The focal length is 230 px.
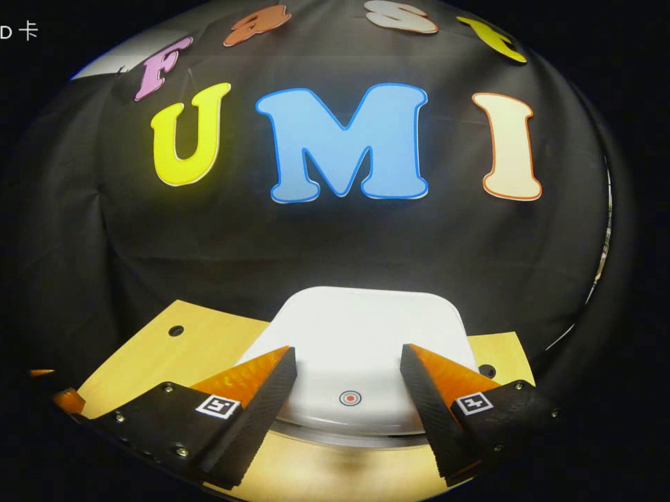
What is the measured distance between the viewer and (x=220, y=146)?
411 mm

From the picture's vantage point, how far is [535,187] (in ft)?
1.130

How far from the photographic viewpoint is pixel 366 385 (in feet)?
0.467

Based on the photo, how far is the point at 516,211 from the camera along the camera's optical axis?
1.261ft

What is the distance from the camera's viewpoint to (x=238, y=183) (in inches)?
17.86

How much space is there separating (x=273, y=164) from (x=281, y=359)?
1.382 feet

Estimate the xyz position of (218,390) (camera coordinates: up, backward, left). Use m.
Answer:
(-0.076, -0.078, 0.059)

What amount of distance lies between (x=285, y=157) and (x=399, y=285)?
0.421 metres

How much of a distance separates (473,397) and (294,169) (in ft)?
1.535

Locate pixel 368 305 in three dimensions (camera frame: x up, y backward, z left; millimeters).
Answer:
(-72, -252, -38)

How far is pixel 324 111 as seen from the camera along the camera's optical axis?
35.5 cm

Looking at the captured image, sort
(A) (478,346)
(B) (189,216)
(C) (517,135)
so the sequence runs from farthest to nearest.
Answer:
(B) (189,216), (A) (478,346), (C) (517,135)

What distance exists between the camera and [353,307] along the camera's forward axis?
249 mm

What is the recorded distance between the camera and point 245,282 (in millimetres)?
582

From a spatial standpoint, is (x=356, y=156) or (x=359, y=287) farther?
(x=359, y=287)

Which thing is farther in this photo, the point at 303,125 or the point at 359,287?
the point at 359,287

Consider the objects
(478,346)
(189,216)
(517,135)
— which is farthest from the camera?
(189,216)

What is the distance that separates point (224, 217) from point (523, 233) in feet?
2.408

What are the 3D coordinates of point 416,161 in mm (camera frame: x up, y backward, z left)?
(201, -386, -155)

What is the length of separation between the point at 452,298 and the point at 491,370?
247 millimetres

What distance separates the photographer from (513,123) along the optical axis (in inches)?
11.58

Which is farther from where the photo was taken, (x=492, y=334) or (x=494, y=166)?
(x=492, y=334)

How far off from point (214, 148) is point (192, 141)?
0.079m
